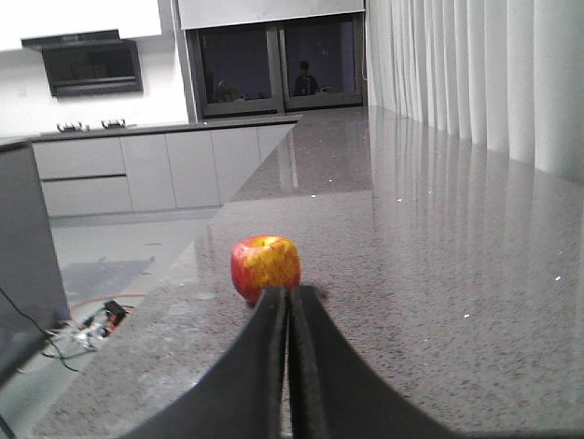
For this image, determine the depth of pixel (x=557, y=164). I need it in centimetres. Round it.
~92 cm.
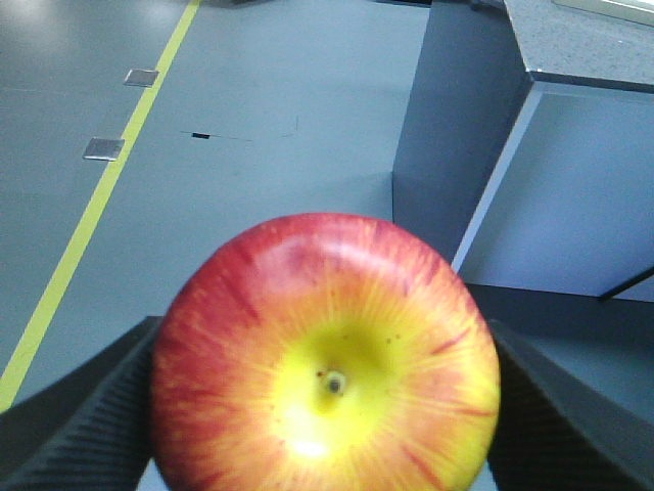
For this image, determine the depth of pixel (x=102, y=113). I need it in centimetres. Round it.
~198 cm.
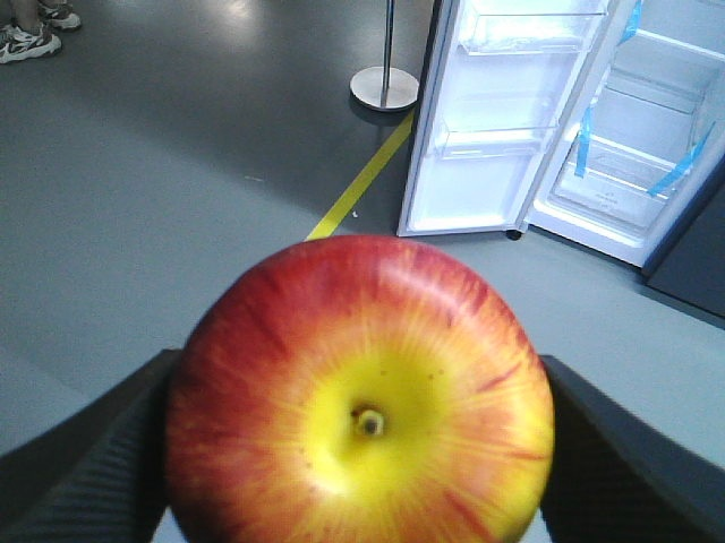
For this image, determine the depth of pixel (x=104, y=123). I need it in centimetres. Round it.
~199 cm.
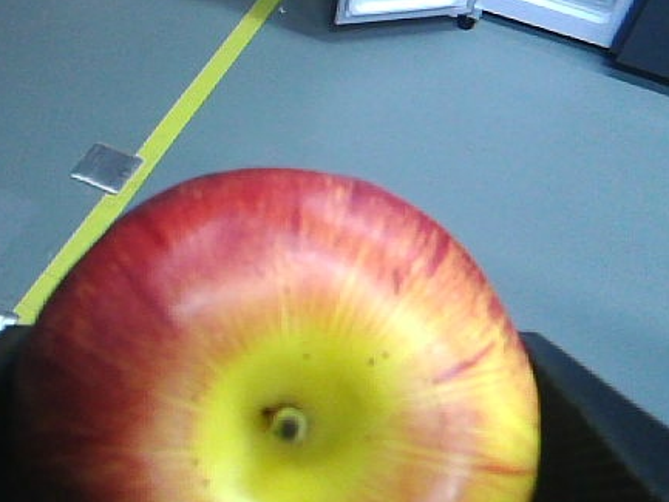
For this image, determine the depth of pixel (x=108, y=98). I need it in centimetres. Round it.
~178 cm.
